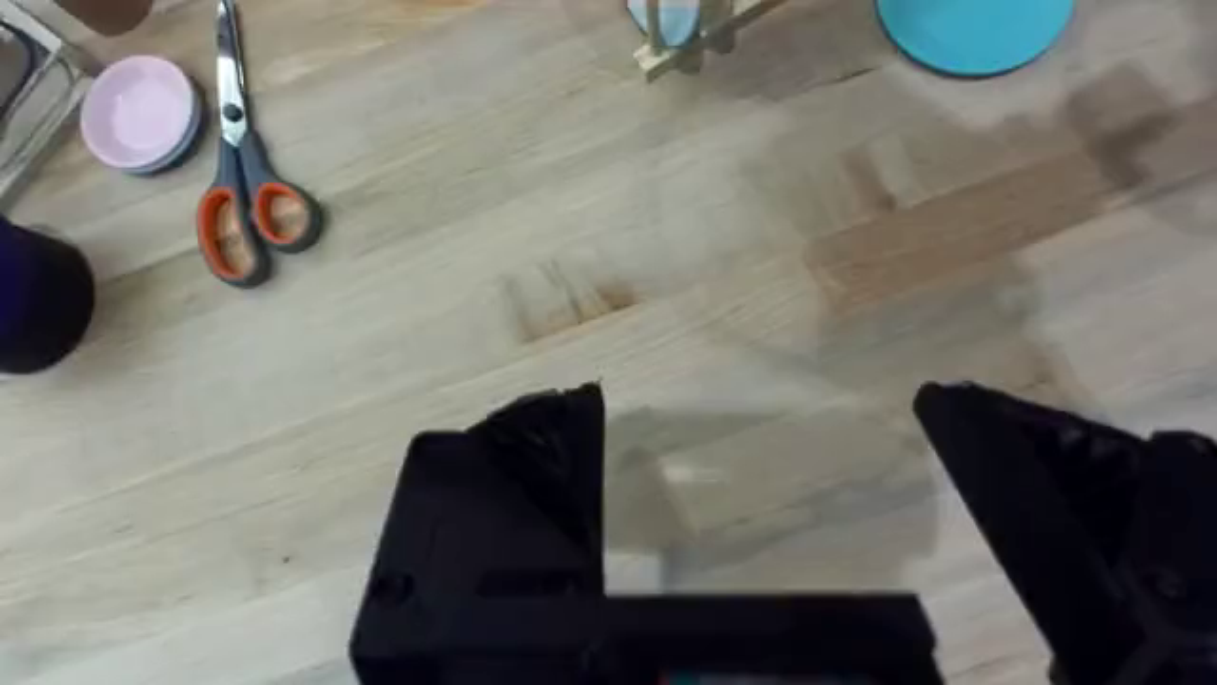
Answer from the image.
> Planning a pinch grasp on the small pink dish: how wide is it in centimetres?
~8.5 centimetres
